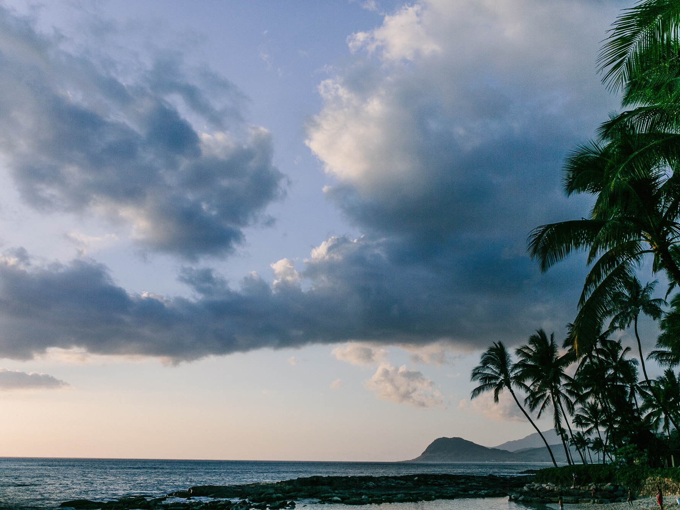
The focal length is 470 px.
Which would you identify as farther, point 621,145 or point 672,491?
point 672,491

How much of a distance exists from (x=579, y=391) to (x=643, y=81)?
31.7 metres

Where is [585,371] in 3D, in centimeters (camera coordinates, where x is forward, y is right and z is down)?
(3175, 1687, 801)

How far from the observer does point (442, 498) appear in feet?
110

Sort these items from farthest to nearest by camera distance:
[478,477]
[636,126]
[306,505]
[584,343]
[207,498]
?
[478,477] → [207,498] → [306,505] → [584,343] → [636,126]

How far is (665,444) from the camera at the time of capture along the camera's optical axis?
1282 inches

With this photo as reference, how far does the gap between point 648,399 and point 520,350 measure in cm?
933

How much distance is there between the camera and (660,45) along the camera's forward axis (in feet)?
25.0

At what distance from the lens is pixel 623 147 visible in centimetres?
1086

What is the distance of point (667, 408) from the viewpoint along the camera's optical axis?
1332 inches

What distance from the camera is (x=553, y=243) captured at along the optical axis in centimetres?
1189

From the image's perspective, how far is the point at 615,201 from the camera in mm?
11088

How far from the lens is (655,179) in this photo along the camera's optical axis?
11000mm

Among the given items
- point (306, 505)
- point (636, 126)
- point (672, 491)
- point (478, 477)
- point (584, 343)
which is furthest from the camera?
point (478, 477)

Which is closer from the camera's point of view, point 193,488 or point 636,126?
point 636,126

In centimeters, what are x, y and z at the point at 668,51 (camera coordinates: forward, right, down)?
(767, 547, -339)

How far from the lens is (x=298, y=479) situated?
1724 inches

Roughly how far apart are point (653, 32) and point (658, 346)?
35.2 metres

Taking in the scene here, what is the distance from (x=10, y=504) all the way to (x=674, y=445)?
51076mm

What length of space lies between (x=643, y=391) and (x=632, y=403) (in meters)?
1.40

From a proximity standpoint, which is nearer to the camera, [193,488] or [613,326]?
[613,326]

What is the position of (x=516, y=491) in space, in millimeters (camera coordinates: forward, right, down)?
(38386, 14582, 19602)

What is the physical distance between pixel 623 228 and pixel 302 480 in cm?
3958
